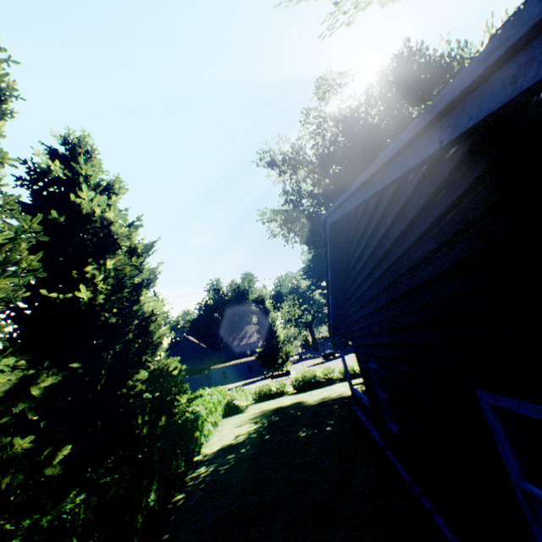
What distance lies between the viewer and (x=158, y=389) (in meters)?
9.59

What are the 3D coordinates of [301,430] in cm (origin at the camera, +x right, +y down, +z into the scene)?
(134, 711, 1208)

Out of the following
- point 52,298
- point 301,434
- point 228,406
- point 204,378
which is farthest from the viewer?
point 204,378

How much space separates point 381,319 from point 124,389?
24.8ft

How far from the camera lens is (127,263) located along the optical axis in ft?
37.0

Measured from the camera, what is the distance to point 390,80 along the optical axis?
22.1 m

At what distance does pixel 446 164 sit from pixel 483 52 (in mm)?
1464

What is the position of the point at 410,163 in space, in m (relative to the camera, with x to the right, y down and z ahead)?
(0.97, -0.75, 1.88)

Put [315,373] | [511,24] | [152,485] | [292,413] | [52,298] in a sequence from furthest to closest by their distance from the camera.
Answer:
[315,373] > [292,413] > [52,298] > [152,485] > [511,24]

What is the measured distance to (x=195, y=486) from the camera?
8734 millimetres

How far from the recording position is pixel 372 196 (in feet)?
9.54

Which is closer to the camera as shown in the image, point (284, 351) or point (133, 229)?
point (133, 229)

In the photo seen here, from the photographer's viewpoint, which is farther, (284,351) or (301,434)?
(284,351)

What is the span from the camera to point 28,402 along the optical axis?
4.52 m

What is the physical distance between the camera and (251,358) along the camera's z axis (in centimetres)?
5438

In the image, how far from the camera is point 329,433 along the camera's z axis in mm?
10875

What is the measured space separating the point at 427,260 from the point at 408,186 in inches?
33.3

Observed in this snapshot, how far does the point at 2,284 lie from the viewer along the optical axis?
539 cm

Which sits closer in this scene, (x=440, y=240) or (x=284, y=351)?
(x=440, y=240)

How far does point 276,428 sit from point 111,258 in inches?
428

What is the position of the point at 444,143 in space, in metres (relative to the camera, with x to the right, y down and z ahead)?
(0.95, -0.70, 1.49)

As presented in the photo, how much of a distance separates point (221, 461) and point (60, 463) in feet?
21.7

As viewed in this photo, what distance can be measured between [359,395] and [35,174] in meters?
15.4
